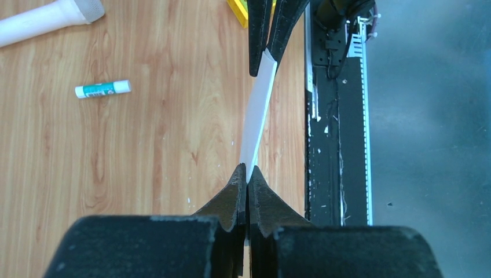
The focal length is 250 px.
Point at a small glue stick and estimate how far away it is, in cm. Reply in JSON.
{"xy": [118, 87], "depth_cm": 41.2}
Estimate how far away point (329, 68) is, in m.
0.493
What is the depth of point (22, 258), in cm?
38.5
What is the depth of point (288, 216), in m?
0.077
